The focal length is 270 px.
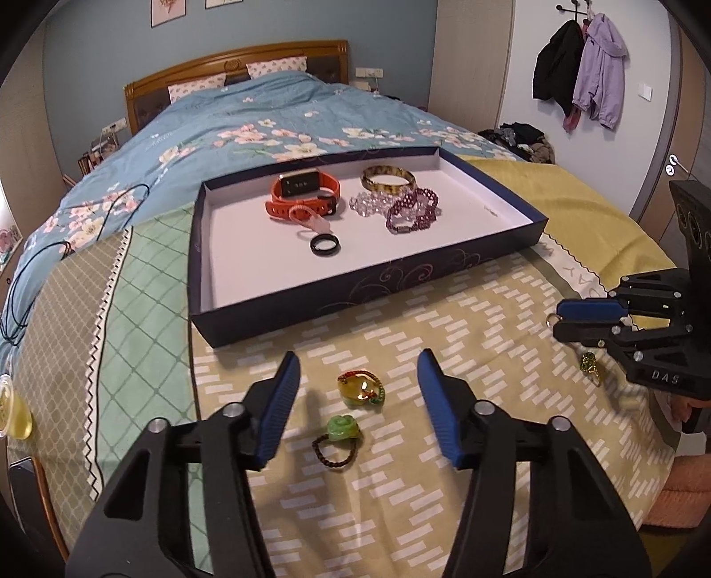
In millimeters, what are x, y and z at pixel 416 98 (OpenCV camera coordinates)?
(556, -1810, 2144)

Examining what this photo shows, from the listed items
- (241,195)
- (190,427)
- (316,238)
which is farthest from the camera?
(241,195)

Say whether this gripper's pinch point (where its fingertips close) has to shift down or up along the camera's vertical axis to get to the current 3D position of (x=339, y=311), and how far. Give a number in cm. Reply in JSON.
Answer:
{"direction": "up", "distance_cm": 2.0}

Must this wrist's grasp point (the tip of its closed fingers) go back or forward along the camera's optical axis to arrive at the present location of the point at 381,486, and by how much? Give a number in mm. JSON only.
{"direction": "back", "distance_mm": 31}

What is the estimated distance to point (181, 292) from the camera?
17.4 cm

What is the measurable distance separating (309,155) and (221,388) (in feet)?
1.672

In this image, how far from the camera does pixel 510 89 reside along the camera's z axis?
4.372ft

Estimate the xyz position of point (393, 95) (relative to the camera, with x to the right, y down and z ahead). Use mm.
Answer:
(324, -1759, 2069)

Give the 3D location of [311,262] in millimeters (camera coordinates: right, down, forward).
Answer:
(-34, -17, 198)

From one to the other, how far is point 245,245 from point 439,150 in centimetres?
27.5

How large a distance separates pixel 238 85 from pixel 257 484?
2066mm

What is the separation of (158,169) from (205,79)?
1.426 metres

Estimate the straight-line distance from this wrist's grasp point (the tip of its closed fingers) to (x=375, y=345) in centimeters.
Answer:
2.6

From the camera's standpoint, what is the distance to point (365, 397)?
0.126m

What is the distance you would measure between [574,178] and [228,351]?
0.649 meters

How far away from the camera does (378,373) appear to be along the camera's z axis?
5.60 inches

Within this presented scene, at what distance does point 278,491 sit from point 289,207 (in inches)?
8.13

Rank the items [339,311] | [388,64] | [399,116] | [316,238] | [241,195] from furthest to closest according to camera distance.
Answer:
[388,64], [399,116], [241,195], [316,238], [339,311]

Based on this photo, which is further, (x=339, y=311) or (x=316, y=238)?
(x=316, y=238)

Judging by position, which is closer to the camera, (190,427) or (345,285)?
(190,427)

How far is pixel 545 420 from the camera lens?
0.117m

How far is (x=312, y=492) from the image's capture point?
9.6 centimetres

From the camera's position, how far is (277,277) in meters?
0.187

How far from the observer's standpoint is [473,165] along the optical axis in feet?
1.153

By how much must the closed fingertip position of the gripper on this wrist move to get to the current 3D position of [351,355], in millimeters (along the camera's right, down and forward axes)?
(-4, 4, 18)

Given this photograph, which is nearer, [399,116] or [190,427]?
[190,427]

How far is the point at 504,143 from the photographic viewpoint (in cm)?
135.9
